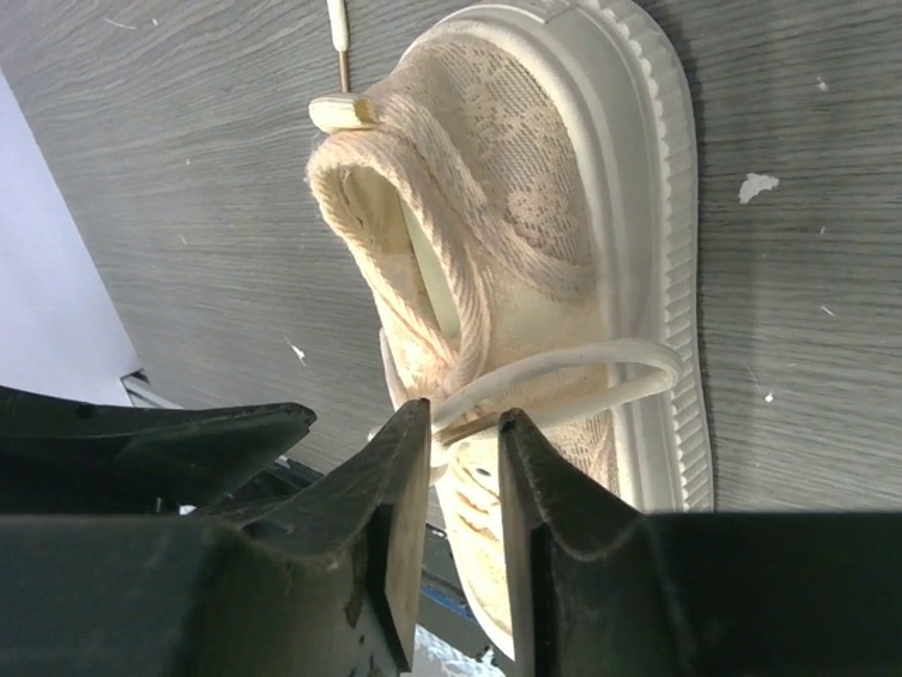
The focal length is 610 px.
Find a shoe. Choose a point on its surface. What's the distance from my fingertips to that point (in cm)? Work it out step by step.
Where the fingertips would meet: pixel (462, 420), depth ≈ 14.9 cm
Shoe: pixel (505, 169), depth ≈ 13.1 cm
Forward = object depth − fingertip depth = 13.1 − 14.9 = -1.8 cm
Right of the fingertips ≈ 1.0 cm
Down from the fingertips ≈ -5.6 cm
Total distance = √(forward² + right² + down²) = √((-1.8)² + 1.0² + (-5.6)²) = 6.0 cm
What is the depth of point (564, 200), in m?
0.134
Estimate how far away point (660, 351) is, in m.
0.143
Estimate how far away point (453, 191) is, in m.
0.126
